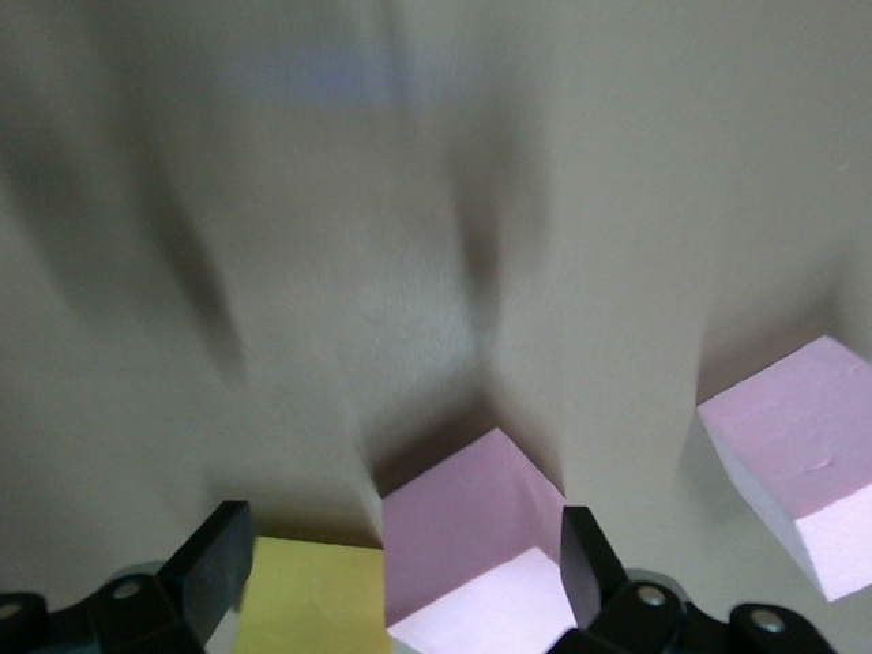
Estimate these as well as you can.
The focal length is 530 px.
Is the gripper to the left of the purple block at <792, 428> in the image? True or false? True.
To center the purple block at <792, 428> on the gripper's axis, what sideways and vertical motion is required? Move the gripper 5.7in to the right and 0.9in up.
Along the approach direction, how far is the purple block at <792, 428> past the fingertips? Close to 1.5in.
